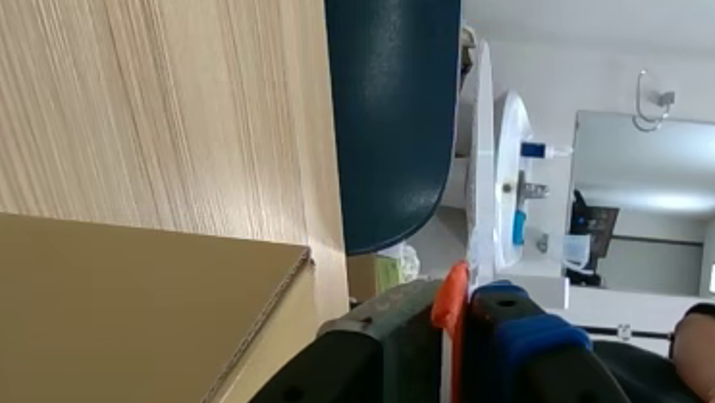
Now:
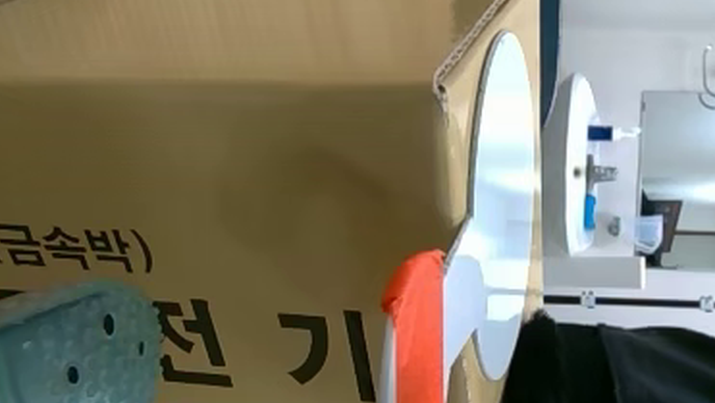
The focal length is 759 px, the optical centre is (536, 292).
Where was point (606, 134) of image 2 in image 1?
[538, 151]
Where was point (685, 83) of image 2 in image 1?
[618, 106]
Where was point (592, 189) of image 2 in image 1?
[522, 205]
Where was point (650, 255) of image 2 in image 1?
[577, 272]
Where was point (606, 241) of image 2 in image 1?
[533, 258]
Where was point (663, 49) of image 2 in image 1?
[599, 69]
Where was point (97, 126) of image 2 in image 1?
out of view
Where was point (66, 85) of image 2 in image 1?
out of view
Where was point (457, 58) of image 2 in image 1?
out of view
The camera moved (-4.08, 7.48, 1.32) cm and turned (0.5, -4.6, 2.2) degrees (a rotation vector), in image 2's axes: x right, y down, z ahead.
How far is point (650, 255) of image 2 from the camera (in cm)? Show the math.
In image 1: (577, 272)
Lens distortion: small
Corrected for the turn = (577, 272) rotated by (-0.5, 4.6, -2.2) degrees = (638, 276)
Disparity in y = 276 - 255 = 21 px
Pixels from centre = 276 - 292 = -16 px
Depth = (focal length * move down - pixels from centre * move ahead) / disparity = (759 * 7.48 - (-16) * 1.32) / 21 = (5677.32 - (-21.12)) / 21 = 5698.44 / 21 = 271.4 cm
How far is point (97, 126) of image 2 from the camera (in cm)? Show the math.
In image 1: out of view, so can't triangulate
Depth: about 11.1 cm
